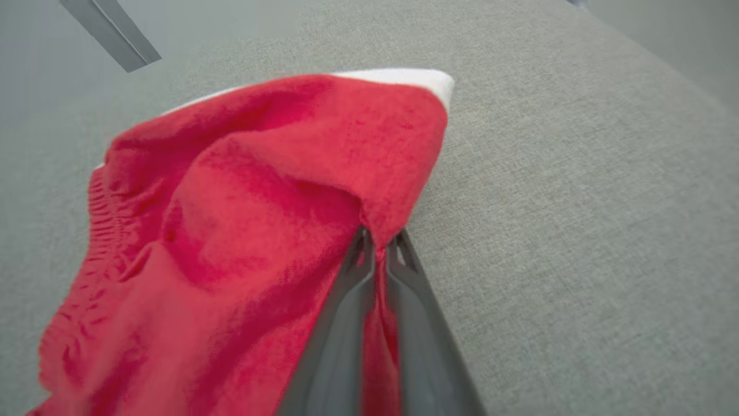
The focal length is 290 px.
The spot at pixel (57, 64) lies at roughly 48.4 centimeters from the camera.
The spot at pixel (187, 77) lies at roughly 24.3 centimeters from the camera.
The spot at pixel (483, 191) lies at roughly 14.7 centimeters from the camera.
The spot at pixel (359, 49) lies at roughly 22.2 centimeters from the camera.
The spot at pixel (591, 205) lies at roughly 13.7 centimeters from the camera.
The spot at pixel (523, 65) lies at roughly 19.0 centimeters from the camera.
